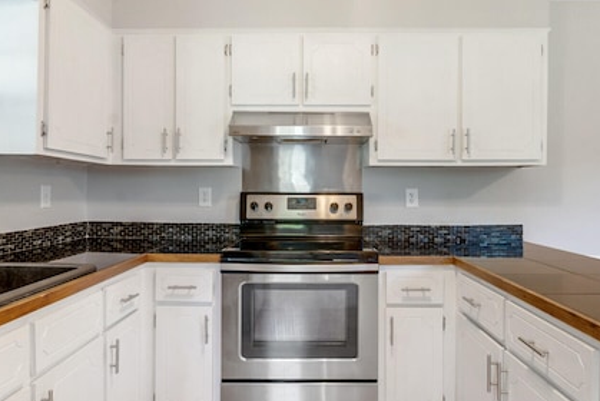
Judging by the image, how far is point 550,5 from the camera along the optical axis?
2.72 metres

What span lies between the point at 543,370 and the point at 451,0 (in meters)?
2.00

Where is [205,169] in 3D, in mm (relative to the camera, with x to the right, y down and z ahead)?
(-599, -197, 2749)

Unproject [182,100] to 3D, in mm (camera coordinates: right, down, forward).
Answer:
(-666, -567, 2454)

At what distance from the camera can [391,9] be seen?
8.01ft

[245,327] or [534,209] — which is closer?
[245,327]

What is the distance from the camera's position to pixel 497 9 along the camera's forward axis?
2421 mm

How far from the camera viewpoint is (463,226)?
2705 mm

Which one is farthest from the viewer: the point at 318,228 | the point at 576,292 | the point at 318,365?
the point at 318,228

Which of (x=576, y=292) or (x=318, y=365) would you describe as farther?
(x=318, y=365)

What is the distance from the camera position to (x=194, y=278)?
7.28 feet

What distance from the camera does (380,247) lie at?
257 centimetres

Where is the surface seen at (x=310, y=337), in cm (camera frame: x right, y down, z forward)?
(5, 67, 215)

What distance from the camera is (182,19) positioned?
2.48 meters

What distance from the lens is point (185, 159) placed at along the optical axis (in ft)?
8.12

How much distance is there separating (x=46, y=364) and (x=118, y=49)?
5.78ft

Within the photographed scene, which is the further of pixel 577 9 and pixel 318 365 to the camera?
pixel 577 9

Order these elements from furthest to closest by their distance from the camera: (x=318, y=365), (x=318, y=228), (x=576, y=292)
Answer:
(x=318, y=228), (x=318, y=365), (x=576, y=292)

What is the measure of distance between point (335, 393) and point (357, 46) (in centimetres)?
184

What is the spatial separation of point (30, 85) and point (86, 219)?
1.20 metres

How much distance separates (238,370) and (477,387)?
111cm

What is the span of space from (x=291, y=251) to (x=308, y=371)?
59 centimetres

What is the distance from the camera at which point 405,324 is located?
2192mm
